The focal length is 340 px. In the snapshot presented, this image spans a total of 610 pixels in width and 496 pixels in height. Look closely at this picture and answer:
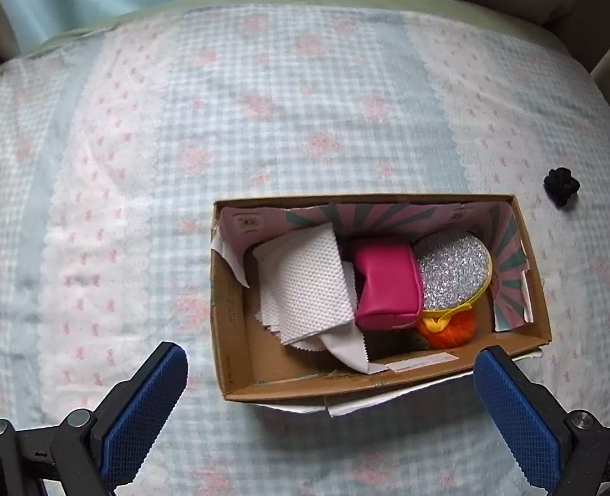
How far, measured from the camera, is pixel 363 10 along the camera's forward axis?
54.2cm

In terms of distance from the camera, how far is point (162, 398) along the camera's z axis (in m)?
0.096

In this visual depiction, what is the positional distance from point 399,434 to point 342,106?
435 mm

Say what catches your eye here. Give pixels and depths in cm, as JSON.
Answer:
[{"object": "blue-and-pink checked quilt", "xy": [277, 105], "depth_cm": 45.8}, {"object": "pink pouch", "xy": [385, 285], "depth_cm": 32.0}, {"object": "cardboard box", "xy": [244, 348], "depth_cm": 32.4}, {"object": "orange pom-pom", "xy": [449, 326], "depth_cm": 31.9}, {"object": "black scrunchie", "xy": [562, 184], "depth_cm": 40.8}]

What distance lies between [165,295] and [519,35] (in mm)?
887

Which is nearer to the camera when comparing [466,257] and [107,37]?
[466,257]

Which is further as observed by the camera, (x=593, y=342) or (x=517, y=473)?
(x=593, y=342)

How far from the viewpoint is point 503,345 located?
0.961ft

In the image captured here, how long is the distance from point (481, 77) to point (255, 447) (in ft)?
2.193

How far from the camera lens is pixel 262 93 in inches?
18.28

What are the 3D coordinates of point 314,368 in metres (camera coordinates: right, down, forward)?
(0.009, 0.128, 0.349)

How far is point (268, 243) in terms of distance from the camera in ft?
1.202

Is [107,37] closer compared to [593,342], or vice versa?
[593,342]

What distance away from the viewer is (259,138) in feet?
1.449

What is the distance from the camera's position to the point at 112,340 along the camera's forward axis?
351 millimetres

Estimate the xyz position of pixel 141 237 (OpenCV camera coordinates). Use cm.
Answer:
(-20.5, -1.3, 39.3)

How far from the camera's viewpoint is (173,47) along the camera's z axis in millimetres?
499

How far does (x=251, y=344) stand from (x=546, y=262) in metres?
0.415
